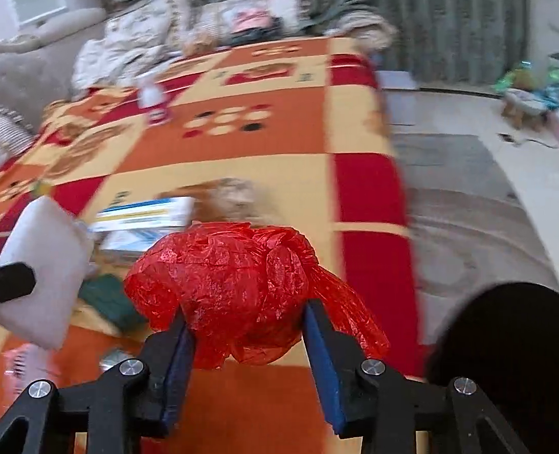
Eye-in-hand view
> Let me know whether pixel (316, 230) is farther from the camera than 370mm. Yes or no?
No
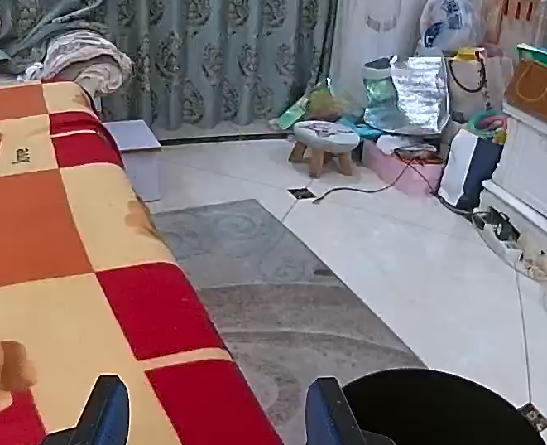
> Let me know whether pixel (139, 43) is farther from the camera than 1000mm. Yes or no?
Yes
